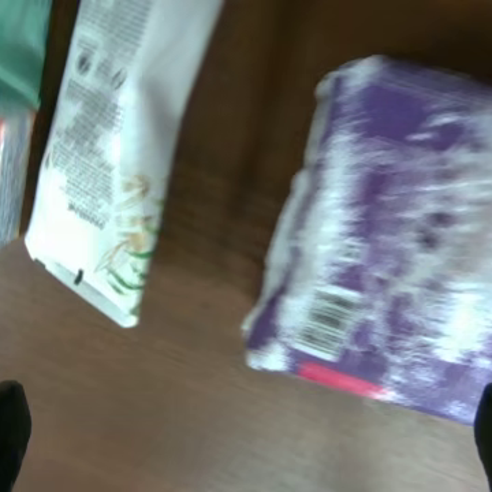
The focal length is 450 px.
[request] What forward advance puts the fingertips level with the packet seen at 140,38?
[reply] 3.5 inches forward.
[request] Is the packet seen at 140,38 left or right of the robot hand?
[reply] My answer: left.
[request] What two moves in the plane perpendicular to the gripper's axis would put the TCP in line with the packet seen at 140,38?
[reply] Go 1.4 inches left and 2.9 inches up.
